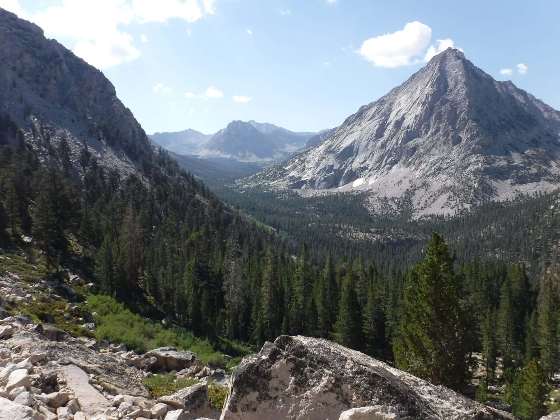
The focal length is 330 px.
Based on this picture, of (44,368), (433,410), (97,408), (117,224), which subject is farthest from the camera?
(117,224)

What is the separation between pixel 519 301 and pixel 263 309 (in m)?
46.0

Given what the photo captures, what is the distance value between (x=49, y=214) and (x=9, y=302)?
1746 centimetres

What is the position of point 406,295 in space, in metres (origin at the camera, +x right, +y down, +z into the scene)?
(7.07, 4.80, 18.28)

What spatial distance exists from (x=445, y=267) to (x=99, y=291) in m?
32.2

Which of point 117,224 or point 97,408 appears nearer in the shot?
point 97,408

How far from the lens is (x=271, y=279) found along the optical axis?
41.7m

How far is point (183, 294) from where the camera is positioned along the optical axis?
3916 centimetres

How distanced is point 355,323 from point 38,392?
32706 mm

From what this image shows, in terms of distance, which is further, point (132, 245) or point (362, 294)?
point (362, 294)

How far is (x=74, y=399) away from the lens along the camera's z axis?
724cm

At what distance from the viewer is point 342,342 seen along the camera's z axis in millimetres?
35438

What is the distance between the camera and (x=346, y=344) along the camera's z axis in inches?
1391

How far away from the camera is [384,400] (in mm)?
5449

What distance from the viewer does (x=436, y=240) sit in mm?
17344

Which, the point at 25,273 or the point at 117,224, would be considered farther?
the point at 117,224

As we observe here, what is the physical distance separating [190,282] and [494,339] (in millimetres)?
38874

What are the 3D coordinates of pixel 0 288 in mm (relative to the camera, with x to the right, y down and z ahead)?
(-16527, 4662, 19328)

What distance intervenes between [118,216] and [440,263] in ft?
181

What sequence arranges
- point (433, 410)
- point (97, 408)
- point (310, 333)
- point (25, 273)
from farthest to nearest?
point (310, 333)
point (25, 273)
point (97, 408)
point (433, 410)

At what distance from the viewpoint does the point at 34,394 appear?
6629 mm

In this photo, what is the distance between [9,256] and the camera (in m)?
29.4

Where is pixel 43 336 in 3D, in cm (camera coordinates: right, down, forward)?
(-909, 486, 1258)
